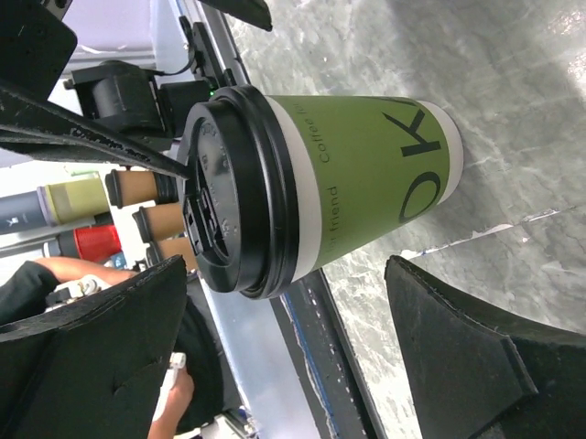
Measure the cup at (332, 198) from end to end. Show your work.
Physical span ≈ 12.2 cm
Edges: (184, 187), (434, 206)
Apparent span = √((434 − 184)² + (206 − 187)²) = 251 px
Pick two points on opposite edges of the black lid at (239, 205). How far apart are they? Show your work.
Physical span ≈ 8.0 cm
Edges: (228, 87), (249, 297)
Apparent span = √((249 − 228)² + (297 − 87)²) = 211 px
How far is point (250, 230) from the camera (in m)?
0.119
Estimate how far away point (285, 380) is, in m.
0.502
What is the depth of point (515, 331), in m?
0.071
